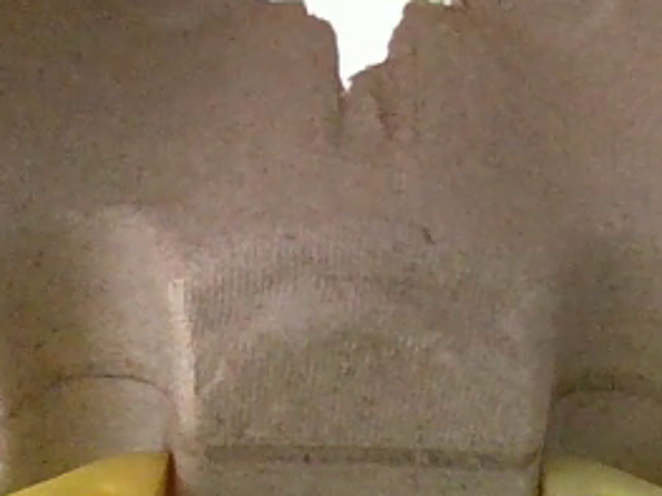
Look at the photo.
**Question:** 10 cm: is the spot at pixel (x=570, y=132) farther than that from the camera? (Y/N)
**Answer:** N

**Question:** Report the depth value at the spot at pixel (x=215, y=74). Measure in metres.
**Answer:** 0.087 m or so.

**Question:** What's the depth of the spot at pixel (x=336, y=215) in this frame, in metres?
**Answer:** About 0.078 m from the camera.

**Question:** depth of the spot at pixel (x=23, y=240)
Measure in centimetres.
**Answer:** About 8.2 cm.

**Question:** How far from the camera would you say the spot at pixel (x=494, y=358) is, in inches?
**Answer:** I'd estimate 3.1 in.

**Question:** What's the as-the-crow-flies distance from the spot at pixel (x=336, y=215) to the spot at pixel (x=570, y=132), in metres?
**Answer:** About 0.022 m, straight-line.

